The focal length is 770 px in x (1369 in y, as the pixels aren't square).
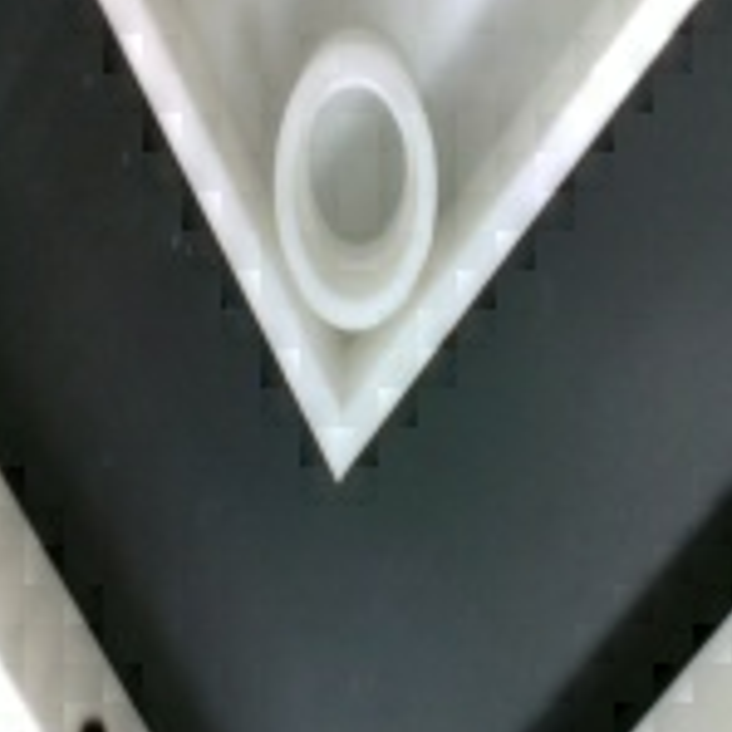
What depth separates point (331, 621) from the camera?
0.20m

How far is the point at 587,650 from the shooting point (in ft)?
0.67

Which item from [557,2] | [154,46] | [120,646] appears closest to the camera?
[154,46]

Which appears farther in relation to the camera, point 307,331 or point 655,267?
point 655,267

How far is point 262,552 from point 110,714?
1.67 inches

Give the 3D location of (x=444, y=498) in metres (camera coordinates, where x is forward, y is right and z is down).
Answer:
(0.195, 0.020, 0.019)

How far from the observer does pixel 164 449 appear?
0.629ft

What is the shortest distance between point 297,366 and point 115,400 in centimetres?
5.6

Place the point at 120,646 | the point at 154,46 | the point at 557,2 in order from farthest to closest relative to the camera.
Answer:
the point at 120,646, the point at 557,2, the point at 154,46

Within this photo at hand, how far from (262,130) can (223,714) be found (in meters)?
0.09

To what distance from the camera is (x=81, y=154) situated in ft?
0.59

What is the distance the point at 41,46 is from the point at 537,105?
0.362 ft

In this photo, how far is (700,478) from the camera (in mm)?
196

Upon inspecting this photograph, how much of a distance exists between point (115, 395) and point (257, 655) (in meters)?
0.05

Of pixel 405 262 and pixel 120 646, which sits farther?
pixel 120 646

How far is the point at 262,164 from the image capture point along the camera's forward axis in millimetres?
178

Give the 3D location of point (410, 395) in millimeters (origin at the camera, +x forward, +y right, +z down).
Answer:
(191, 11, 4)

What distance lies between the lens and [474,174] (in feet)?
0.59

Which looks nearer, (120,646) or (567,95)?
(567,95)

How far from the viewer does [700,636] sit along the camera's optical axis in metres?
0.20

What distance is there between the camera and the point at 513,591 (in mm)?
200

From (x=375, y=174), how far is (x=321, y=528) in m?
0.05

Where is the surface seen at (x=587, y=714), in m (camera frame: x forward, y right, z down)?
(0.206, 0.059, 0.052)
